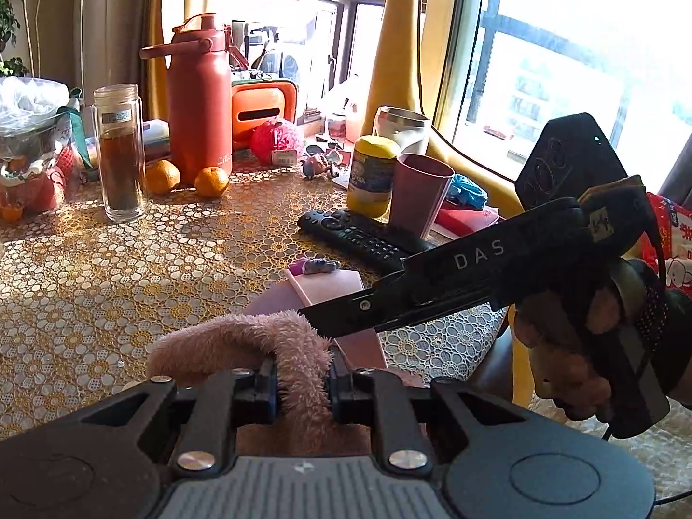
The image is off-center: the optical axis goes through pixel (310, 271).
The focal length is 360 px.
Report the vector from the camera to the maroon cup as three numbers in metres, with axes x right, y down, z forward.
0.147, -0.087, 0.429
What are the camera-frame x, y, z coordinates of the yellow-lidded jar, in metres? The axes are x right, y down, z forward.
0.092, -0.118, 0.461
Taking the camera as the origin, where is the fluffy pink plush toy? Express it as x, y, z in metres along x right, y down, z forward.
-0.017, 0.026, 0.127
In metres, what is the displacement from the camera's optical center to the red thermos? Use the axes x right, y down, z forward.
-0.150, -0.243, 0.473
